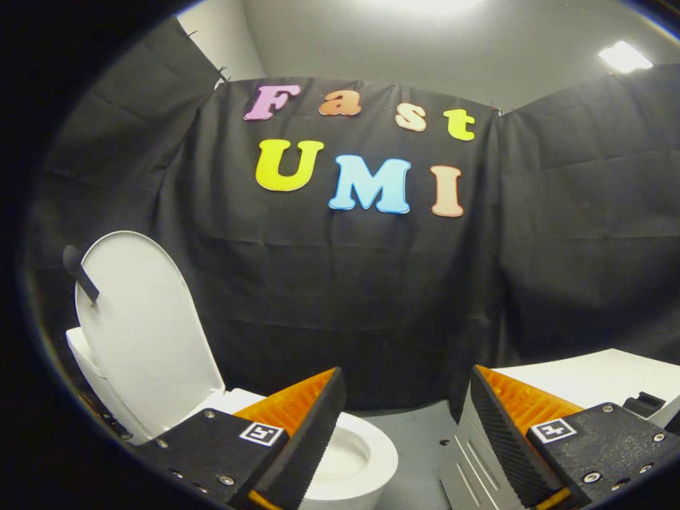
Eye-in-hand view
Question: Camera-to-point at <225, 247> range? Tell me briefly.
Answer: 1113 mm.

Question: Estimate how far from the lens the point at <480, 179> is. Tell me briefly.
Answer: Depth: 1182 mm.

Question: Would the point at <616, 190> be farther from the viewpoint than the point at <443, 179>? Reply YES or NO.
Answer: NO

